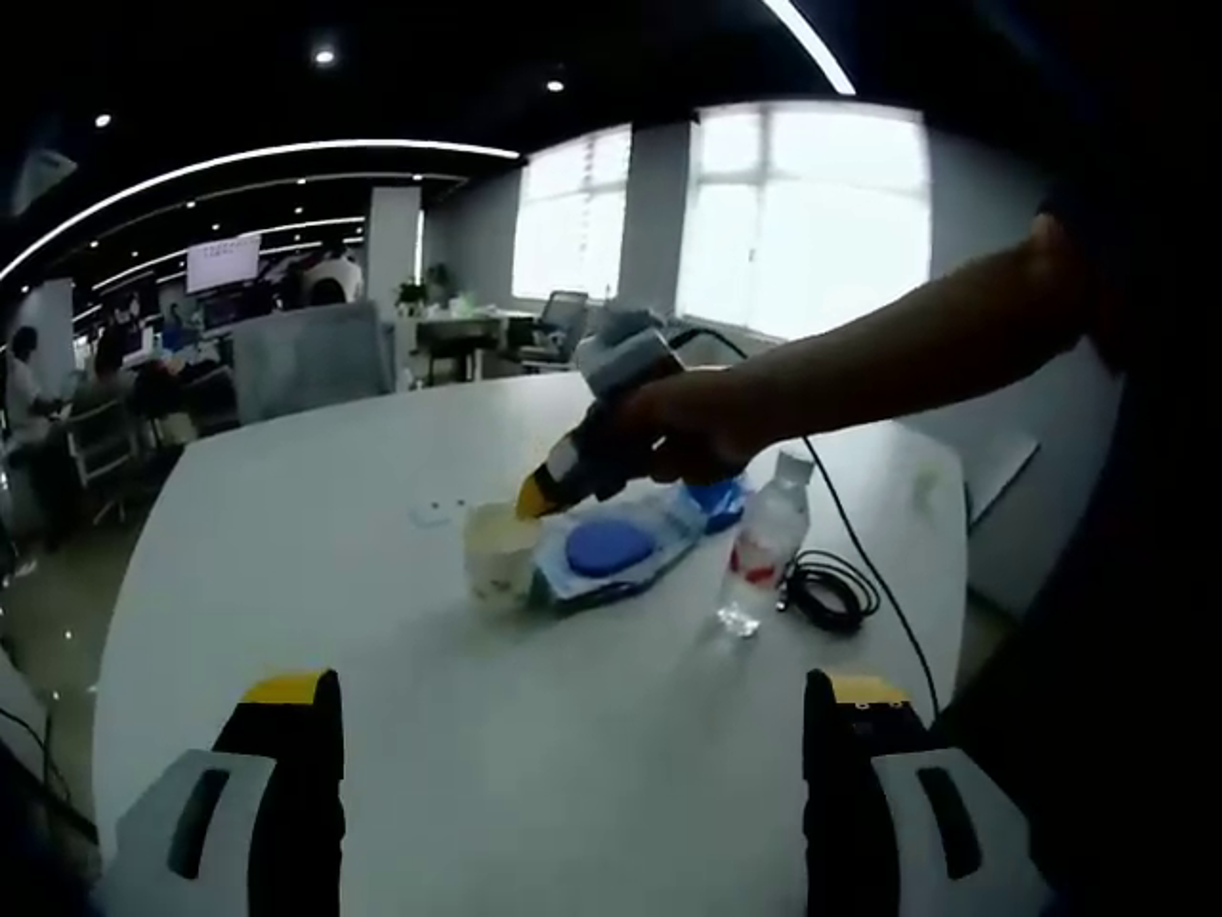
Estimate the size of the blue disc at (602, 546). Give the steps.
Actual size ≈ 10.1 cm
Opposite edges: (565, 553), (656, 538)
Size in the image = √((656 - 565)² + (553 - 538)²) = 92 px
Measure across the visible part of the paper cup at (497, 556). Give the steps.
Actual size ≈ 5.6 cm
Opposite edges: (464, 556), (533, 556)
Size in the image = 533 - 464 = 69 px
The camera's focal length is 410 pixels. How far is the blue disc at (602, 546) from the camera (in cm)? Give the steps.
Depth = focal length × actual size / size in the image = 410 × 10.1 / 92 = 45.0 cm
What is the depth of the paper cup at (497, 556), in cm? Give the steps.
Depth = focal length × actual size / size in the image = 410 × 5.6 / 69 = 33.3 cm
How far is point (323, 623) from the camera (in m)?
0.296
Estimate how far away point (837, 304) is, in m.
1.767
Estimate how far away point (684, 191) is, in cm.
218.5
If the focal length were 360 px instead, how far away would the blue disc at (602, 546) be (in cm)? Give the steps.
Depth = focal length × actual size / size in the image = 360 × 10.1 / 92 = 39.5 cm
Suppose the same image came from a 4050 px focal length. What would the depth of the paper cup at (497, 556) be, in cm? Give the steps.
Depth = focal length × actual size / size in the image = 4050 × 5.6 / 69 = 328.7 cm
